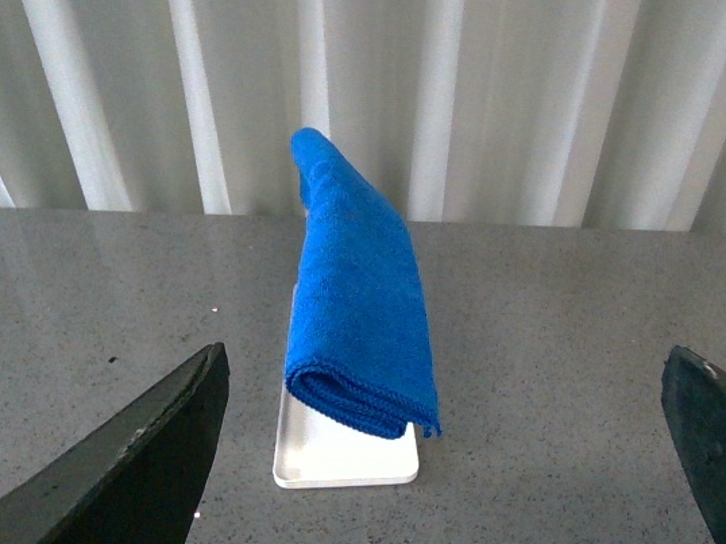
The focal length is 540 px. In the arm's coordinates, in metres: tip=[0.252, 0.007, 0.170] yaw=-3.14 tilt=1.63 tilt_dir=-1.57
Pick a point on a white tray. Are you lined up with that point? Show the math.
White tray: at (351, 466)
Where the gripper would land if lowered straight down: below the picture
Error right in the picture ≈ -0.031 m
Error up in the picture ≈ 0.203 m
Picture right, in the arm's axes = (cos(yaw), sin(yaw)) = (cos(-3.14), sin(-3.14)) = (-1.000, -0.002)
Picture up, in the arm's axes = (-sin(yaw), cos(yaw)) = (0.002, -1.000)
Move = error right × picture right + error up × picture up = -0.031 × (-1.000, -0.002) + 0.203 × (0.002, -1.000) = (0.031, -0.203) m
Goal = tip + move = (0.252, 0.007) + (0.031, -0.203) = (0.283, -0.196) m
Distance to move = √(0.031² + (-0.203)²) = 0.205 m
Lined up (within 0.02 m)? 0.205 ≥ 0.02, so no
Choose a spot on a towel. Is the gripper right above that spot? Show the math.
Towel: at (360, 288)
Where the gripper would land if lowered straight down: below the picture
Error right in the picture ≈ -0.024 m
Error up in the picture ≈ 0.197 m
Picture right, in the arm's axes = (cos(yaw), sin(yaw)) = (cos(-3.14), sin(-3.14)) = (-1.000, -0.002)
Picture up, in the arm's axes = (-sin(yaw), cos(yaw)) = (0.002, -1.000)
Move = error right × picture right + error up × picture up = -0.024 × (-1.000, -0.002) + 0.197 × (0.002, -1.000) = (0.024, -0.197) m
Goal = tip + move = (0.252, 0.007) + (0.024, -0.197) = (0.276, -0.190) m
Distance to move = √(0.024² + (-0.197)²) = 0.198 m
Lined up (within 0.02 m)? 0.198 ≥ 0.02, so no
